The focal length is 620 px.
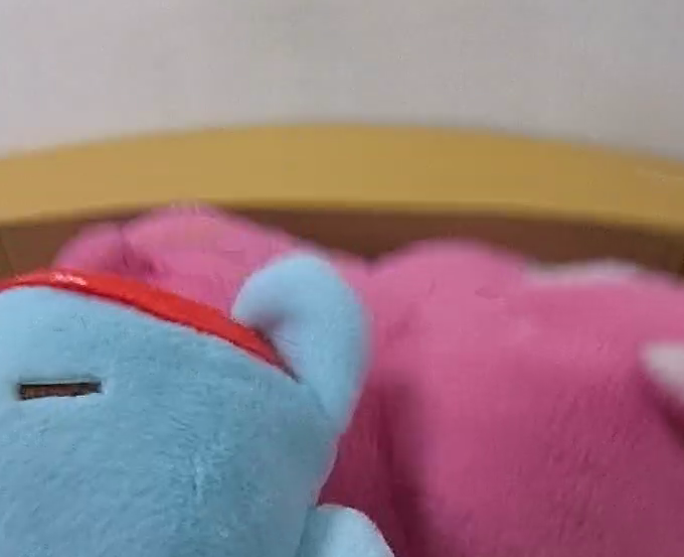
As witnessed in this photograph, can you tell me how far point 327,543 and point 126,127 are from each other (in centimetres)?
76.2

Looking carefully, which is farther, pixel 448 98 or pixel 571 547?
pixel 448 98

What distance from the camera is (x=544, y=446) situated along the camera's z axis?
13.5cm

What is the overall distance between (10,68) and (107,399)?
83.0cm

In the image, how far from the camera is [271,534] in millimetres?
98

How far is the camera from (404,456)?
152 mm

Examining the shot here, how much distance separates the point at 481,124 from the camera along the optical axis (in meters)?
0.70

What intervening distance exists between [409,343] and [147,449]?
94mm

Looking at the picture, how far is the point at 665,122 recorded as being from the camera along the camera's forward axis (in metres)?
0.64

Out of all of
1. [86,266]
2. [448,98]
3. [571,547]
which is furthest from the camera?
[448,98]

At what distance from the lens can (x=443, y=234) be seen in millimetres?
295

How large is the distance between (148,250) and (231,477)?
4.67 inches

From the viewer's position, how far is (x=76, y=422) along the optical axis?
0.09m

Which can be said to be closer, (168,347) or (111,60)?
(168,347)

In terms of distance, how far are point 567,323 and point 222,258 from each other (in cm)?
10.7

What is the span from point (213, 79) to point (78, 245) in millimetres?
578

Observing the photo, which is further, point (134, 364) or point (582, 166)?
point (582, 166)

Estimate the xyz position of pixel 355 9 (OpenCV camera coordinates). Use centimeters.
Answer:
(1.5, -30.8, 65.6)

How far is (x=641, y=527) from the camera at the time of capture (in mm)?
125

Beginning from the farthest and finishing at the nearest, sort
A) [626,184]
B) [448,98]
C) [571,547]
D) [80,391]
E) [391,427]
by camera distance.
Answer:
[448,98]
[626,184]
[391,427]
[571,547]
[80,391]

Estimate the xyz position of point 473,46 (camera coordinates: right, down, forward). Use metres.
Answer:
(0.141, -0.266, 0.652)

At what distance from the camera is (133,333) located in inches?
4.23

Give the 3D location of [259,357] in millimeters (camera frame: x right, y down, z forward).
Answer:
(-16, 15, 118)
